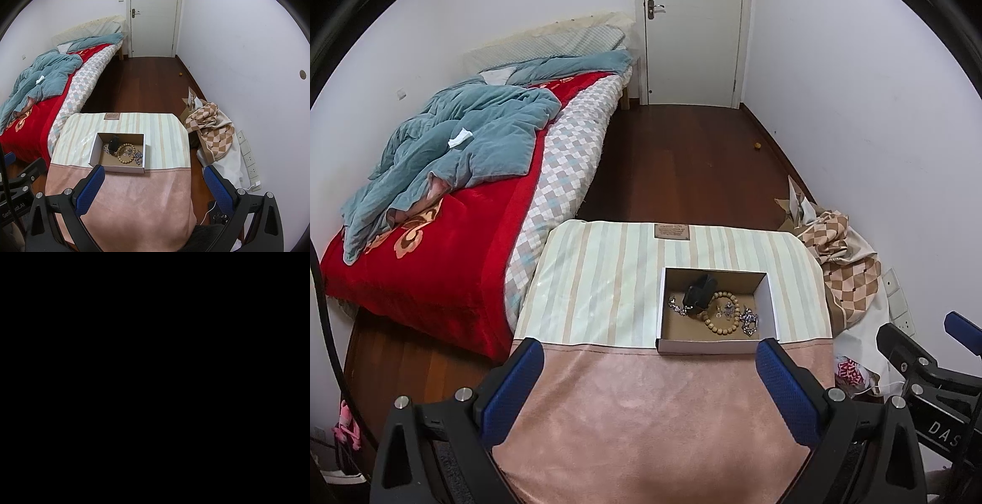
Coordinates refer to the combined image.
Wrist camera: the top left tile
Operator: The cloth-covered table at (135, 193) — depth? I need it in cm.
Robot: 35.3 cm
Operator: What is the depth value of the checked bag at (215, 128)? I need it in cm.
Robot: 77.2 cm
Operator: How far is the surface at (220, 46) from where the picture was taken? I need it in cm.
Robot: 72.8 cm
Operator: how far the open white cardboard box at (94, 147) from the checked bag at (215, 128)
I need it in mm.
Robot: 756 mm
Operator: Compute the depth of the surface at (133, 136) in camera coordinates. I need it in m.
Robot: 0.411 m
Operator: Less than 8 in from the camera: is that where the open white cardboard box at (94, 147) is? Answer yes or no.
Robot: no
